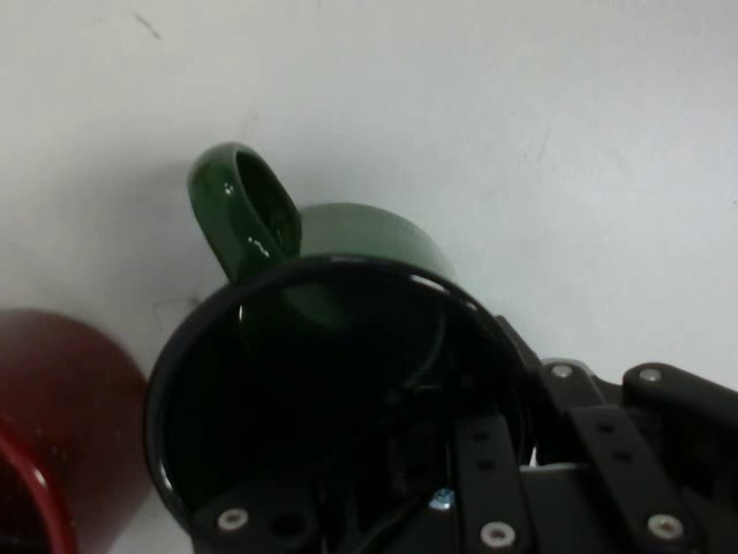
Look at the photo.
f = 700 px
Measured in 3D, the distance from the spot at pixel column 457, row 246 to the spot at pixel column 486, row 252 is 10 mm.
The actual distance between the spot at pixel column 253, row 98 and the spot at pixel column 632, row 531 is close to 176 mm.
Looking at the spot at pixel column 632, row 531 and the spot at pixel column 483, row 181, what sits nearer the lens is the spot at pixel column 632, row 531.
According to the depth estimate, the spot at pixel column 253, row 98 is 224 mm from the camera.
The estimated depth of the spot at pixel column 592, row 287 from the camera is 233 mm.
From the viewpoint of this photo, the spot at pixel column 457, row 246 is 230 mm away.
